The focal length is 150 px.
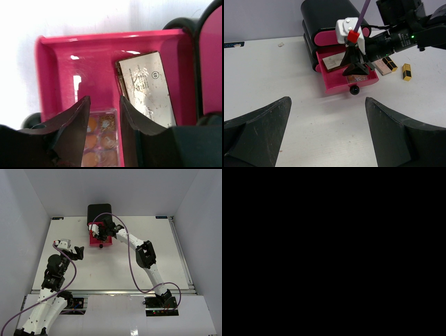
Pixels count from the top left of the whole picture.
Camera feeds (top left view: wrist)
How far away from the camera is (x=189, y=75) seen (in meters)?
0.160

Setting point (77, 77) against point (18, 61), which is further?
point (18, 61)

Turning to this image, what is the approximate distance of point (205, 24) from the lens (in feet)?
0.402

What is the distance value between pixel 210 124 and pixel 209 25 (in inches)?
3.01

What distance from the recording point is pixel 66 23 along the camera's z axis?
219 mm

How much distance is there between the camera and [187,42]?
15.5 cm

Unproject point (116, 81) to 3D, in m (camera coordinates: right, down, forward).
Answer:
(0.006, -0.002, 0.177)

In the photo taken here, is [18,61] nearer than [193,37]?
No

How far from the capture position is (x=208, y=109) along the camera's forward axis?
12.4 cm

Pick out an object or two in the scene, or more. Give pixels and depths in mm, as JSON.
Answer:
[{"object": "square eyeshadow palette", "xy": [103, 142], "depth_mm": 172}, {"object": "silvery label", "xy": [145, 86], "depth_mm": 169}, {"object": "open pink drawer", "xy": [64, 60], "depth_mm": 167}]

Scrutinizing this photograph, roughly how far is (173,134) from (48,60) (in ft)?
0.472

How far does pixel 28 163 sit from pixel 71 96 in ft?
0.414

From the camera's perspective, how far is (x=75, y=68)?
0.561 ft

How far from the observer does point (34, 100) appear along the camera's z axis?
8.24 inches

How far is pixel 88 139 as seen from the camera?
6.65 inches

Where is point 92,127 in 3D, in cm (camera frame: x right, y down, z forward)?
(-2.0, 4.8, 16.8)

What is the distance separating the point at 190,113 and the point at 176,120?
0.060 ft

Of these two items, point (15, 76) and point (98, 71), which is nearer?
point (98, 71)
